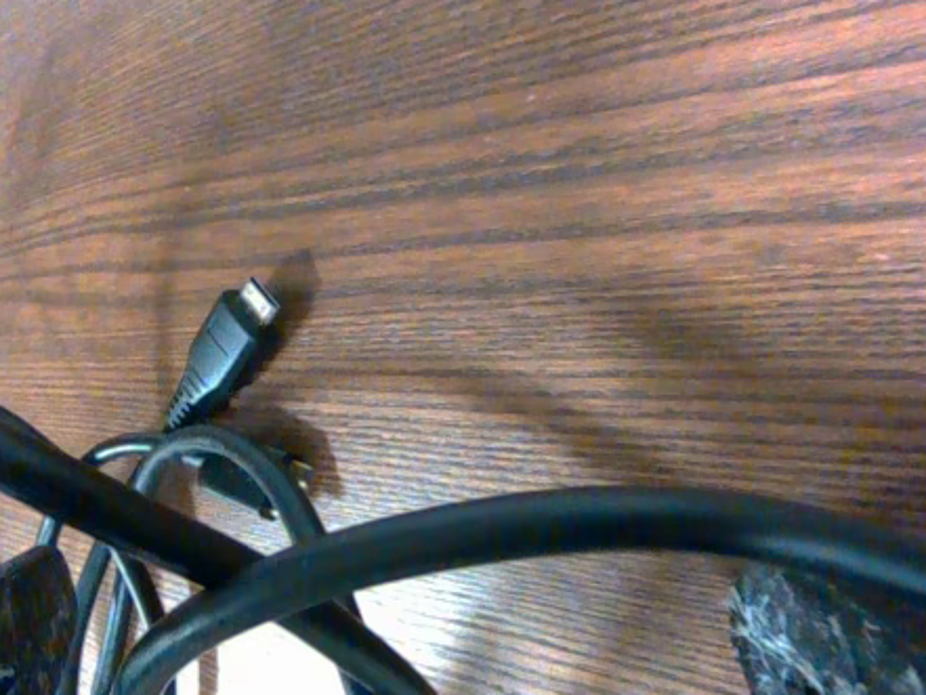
- Which way and how far, horizontally and vertically, to line the fingers up with the plug at (227,343)?
(A) left 4.2cm, then up 0.8cm
(B) right 4.2cm, then up 0.8cm
- (A)
- Along the approach direction, how far is the plug at (227,343) past the fingertips?
(A) 11.2cm
(B) 7.1cm
(C) 4.5cm
- (B)
